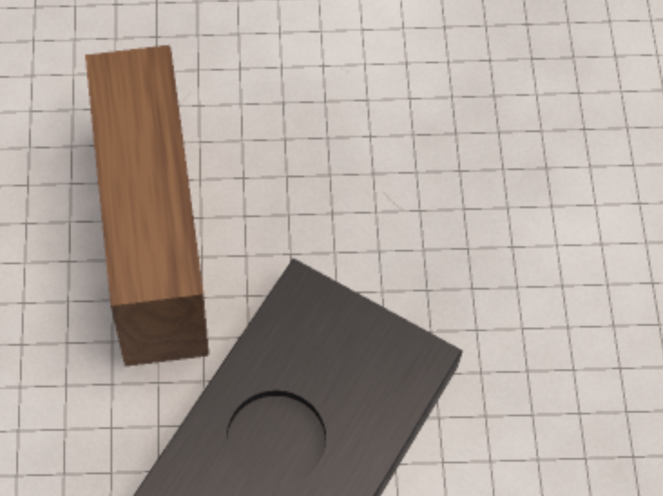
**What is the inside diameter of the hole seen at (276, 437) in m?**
0.025

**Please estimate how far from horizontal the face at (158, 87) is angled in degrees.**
0

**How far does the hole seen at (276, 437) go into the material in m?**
0.004

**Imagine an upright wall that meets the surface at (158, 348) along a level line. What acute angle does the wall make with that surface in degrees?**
0

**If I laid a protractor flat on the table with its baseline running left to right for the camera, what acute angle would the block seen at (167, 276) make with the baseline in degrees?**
81

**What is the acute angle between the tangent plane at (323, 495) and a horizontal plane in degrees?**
0

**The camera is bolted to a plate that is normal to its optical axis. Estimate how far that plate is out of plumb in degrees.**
64

